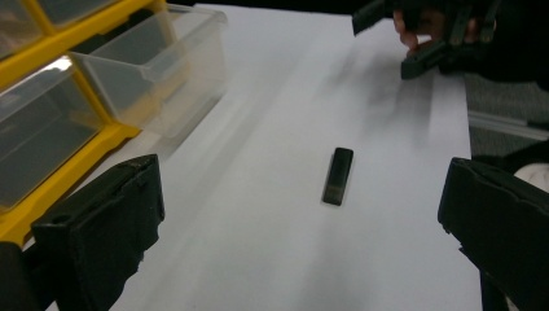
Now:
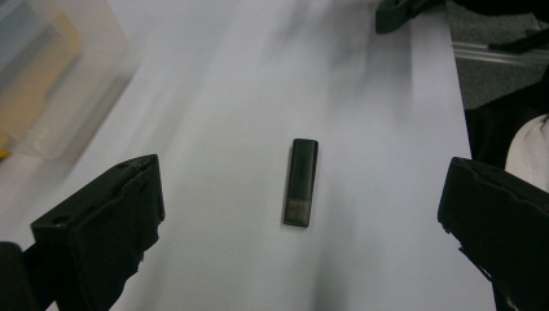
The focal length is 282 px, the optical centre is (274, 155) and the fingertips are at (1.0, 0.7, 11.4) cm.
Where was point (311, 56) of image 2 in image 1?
[353, 96]
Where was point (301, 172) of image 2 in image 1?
[339, 169]
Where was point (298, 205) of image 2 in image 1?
[335, 189]
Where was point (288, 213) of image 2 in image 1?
[327, 193]
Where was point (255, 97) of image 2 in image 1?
[308, 119]
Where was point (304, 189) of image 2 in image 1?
[340, 179]
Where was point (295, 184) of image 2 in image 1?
[334, 176]
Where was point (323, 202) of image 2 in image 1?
[353, 193]
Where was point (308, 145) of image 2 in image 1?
[346, 152]
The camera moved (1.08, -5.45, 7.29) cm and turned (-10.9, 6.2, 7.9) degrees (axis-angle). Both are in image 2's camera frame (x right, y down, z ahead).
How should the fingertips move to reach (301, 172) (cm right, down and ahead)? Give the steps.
Same point in image 1: (339, 169)
Lens distortion: small
Corrected for the turn = (339, 169) rotated by (10.9, -6.2, -7.9) degrees = (306, 108)
Parallax in y = 108 - 172 = -64 px
Pixels from centre = 108 - 155 = -47 px
Depth = (focal length * move down - pixels from centre * move ahead) / parallax = (282 * (-5.45) - (-47) * 7.29) / (-64) = (-1536.9 - (-342.63)) / (-64) = -1194.27 / (-64) = 18.7 cm
Right of the camera = (x - centre x) * depth / focal length = (301 - 274) * 18.7 / 282 = 1.8 cm
Down from the camera = (y - centre y) * depth / focal length = (172 - 155) * 18.7 / 282 = 1.1 cm
From the fingertips = (right, down, depth) - fingertips = (1.8, 1.1, 18.7) - (1.0, 0.7, 11.4) = (0.8, 0.4, 7.3) cm
Would closing now pinch that exact spot? no
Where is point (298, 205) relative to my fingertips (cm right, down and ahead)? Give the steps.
Same point in image 1: (335, 189)
Lens distortion: small
Corrected for the turn = (335, 189) rotated by (10.9, -6.2, -7.9) degrees = (304, 129)
Parallax in y = 129 - 205 = -76 px
Pixels from centre = 129 - 155 = -26 px
Depth = (focal length * move down - pixels from centre * move ahead) / parallax = (282 * (-5.45) - (-26) * 7.29) / (-76) = (-1536.9 - (-189.54)) / (-76) = -1347.36 / (-76) = 17.7 cm
Right of the camera = (x - centre x) * depth / focal length = (298 - 274) * 17.7 / 282 = 1.5 cm
Down from the camera = (y - centre y) * depth / focal length = (205 - 155) * 17.7 / 282 = 3.1 cm
From the fingertips = (right, down, depth) - fingertips = (1.5, 3.1, 17.7) - (1.0, 0.7, 11.4) = (0.5, 2.4, 6.3) cm
Would closing now pinch that exact spot? no
